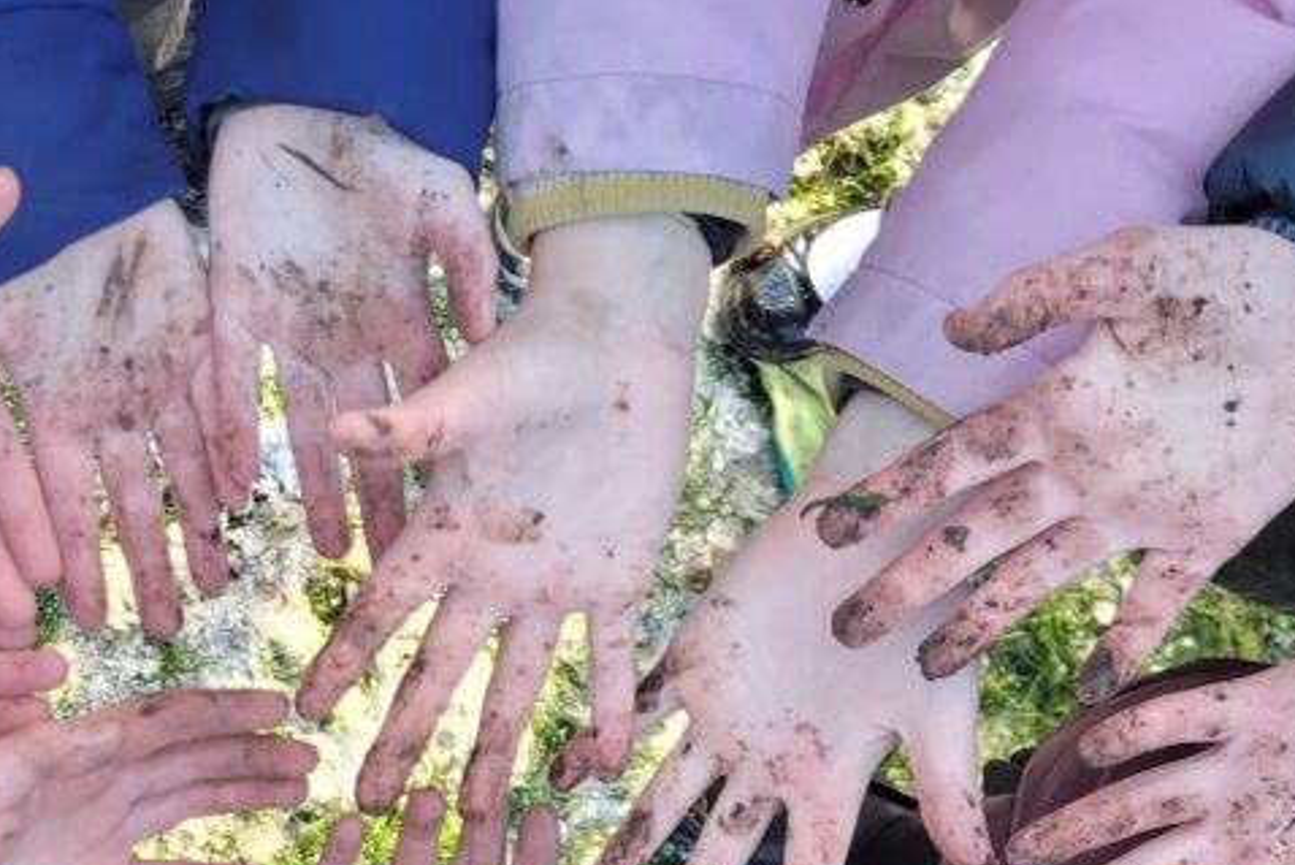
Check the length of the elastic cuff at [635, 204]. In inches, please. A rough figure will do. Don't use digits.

Three inches

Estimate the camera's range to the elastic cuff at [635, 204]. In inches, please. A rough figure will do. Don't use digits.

Twenty-seven inches

